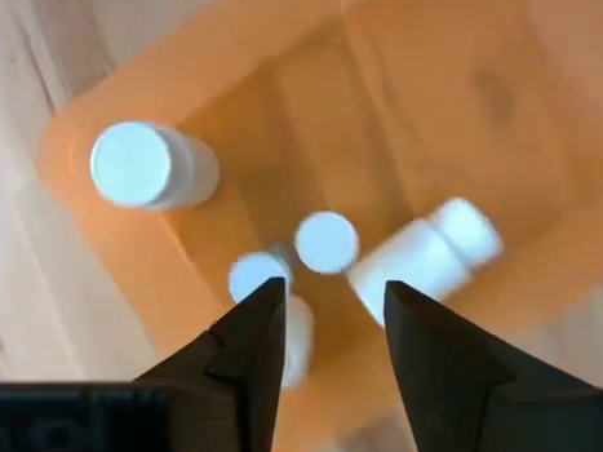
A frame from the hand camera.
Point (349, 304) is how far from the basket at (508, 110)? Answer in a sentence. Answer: The Euclidean distance from the basket at (508, 110) to point (349, 304) measures 13.7 cm.
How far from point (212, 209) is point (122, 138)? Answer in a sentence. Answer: The estimated distance from point (212, 209) to point (122, 138) is 8.0 cm.
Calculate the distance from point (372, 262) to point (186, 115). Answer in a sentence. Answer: The distance from point (372, 262) to point (186, 115) is 13.2 cm.
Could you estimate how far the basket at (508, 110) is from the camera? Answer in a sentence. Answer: The distance between the lens and the basket at (508, 110) is 22.4 cm.
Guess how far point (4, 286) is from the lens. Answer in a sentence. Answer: The z-distance from the camera to point (4, 286) is 25.4 cm.
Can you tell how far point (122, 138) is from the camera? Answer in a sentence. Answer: In this image, the depth of point (122, 138) is roughly 16.8 cm.
